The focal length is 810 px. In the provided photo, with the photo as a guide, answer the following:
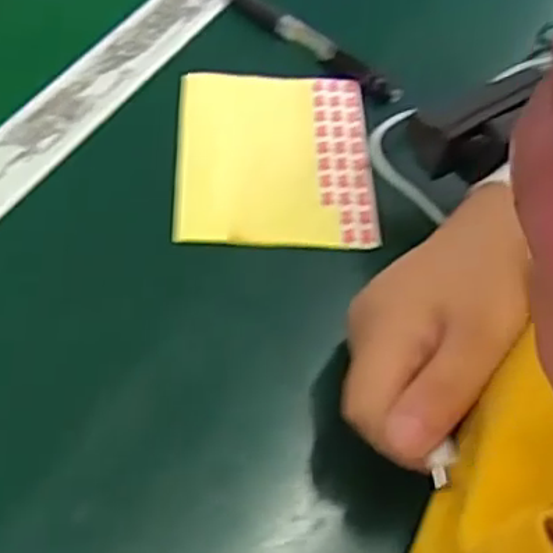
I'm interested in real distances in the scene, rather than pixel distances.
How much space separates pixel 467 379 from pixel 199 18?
0.985ft

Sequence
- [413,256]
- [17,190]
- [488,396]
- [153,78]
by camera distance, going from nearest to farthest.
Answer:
[488,396] < [413,256] < [17,190] < [153,78]

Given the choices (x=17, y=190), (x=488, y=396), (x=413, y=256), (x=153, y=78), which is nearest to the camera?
(x=488, y=396)

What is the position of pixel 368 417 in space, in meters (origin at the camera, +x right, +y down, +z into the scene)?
(0.034, 0.053, 0.312)

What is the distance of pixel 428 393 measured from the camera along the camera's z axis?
0.301 metres

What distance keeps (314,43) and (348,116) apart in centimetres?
5.7

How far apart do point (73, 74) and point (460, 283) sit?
0.255 meters

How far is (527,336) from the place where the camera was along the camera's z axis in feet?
0.999

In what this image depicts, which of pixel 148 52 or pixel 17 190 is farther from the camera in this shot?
pixel 148 52

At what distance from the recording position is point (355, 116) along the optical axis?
18.09 inches

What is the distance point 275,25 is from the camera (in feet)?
1.613

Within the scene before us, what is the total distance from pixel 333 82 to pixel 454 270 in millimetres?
185

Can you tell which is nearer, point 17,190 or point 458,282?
point 458,282

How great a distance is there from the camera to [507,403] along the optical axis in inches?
11.60

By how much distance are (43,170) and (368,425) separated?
0.218 meters

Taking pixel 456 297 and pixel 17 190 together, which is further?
pixel 17 190

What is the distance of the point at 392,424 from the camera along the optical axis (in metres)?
0.303

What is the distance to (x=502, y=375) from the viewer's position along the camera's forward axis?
0.993 feet

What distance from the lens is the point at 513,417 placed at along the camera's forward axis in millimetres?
289

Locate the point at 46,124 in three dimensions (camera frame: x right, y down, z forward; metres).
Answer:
(-0.124, -0.082, 0.429)

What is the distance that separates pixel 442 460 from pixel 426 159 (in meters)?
0.151

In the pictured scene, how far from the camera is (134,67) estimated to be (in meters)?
0.462

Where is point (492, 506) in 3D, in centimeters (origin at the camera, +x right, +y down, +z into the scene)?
(6.9, 7.3, 27.1)
